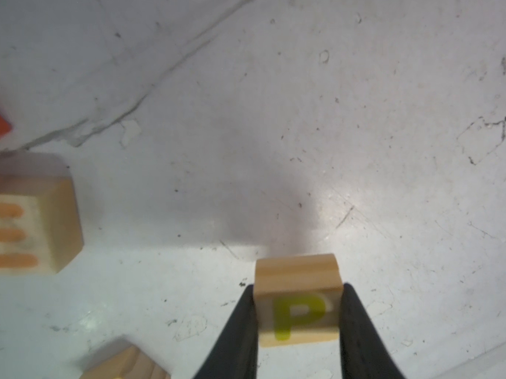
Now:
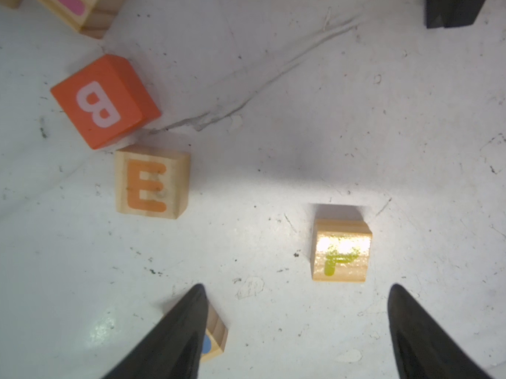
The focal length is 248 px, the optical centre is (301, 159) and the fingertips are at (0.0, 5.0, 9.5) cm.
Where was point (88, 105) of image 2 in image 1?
out of view
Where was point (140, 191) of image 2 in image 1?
out of view
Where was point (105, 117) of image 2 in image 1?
out of view
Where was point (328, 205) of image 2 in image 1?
[275, 223]
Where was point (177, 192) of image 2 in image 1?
[51, 238]
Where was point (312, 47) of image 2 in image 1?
[226, 14]
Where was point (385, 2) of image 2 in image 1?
out of view
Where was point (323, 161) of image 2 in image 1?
[261, 171]
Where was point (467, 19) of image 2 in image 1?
out of view
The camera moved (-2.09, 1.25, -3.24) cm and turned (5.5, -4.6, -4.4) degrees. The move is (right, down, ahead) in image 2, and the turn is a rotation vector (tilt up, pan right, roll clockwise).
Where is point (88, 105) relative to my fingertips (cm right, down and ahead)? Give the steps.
Same point in image 1: out of view, so can't triangulate
Estimated depth ~ 10.9 cm
Right of the camera ~ -9.4 cm
Down from the camera ~ -2.2 cm
Offset = (right, down, depth) - fingertips = (-9.4, -2.2, 10.9) - (0.0, 5.0, 9.5) = (-9.4, -7.2, 1.4) cm
Would closing now pinch that exact spot? no
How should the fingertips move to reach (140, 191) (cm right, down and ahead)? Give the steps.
Same point in image 1: out of view, so can't triangulate
Estimated depth ~ 12.1 cm
Right of the camera = (x - centre x) * depth / focal length = (140 - 301) * 12.1 / 248 = -7.9 cm
Down from the camera = (y - centre y) * depth / focal length = (191 - 159) * 12.1 / 248 = 1.6 cm
Offset = (right, down, depth) - fingertips = (-7.9, 1.6, 12.1) - (0.0, 5.0, 9.5) = (-7.9, -3.4, 2.6) cm
Would closing now pinch that exact spot? no
